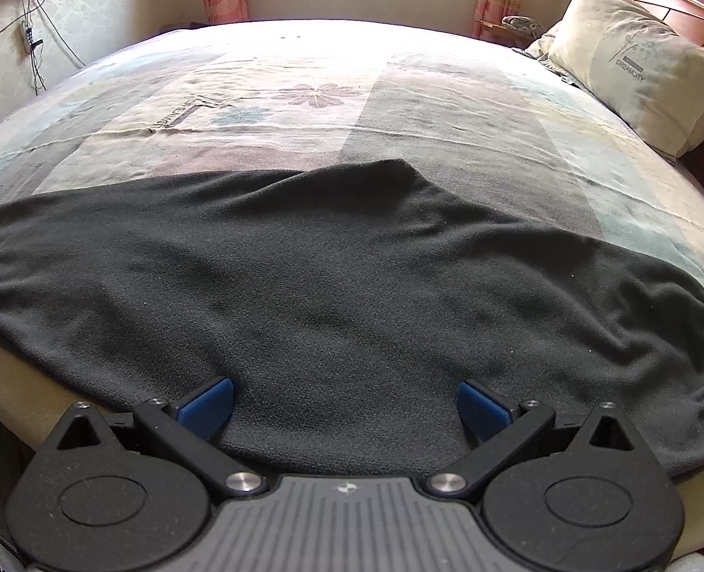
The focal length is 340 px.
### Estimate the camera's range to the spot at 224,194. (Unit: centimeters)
21.7 cm.

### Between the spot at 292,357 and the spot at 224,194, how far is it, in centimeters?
12.8 cm.

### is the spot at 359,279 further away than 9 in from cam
No.

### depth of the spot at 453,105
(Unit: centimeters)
39.0 cm.

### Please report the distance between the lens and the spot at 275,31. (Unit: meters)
0.805 m.

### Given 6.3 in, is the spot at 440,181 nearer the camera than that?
No.

